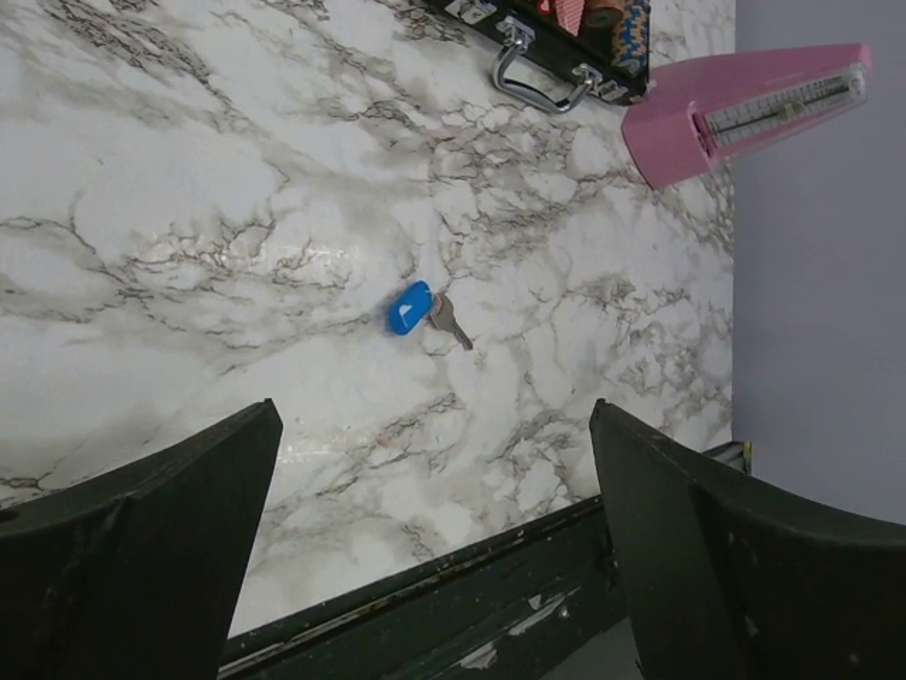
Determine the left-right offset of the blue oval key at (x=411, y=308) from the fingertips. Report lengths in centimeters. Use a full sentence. The left-right offset of the blue oval key at (x=411, y=308) with respect to the end effector is 2.3 cm to the left.
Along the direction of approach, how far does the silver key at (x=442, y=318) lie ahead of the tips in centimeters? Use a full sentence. The remaining forward travel before the fingers are even with the silver key at (x=442, y=318) is 18.8 cm.
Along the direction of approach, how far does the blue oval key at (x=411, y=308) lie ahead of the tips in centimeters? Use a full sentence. Depth-wise, along the approach, the blue oval key at (x=411, y=308) lies in front of the fingers by 17.2 cm.
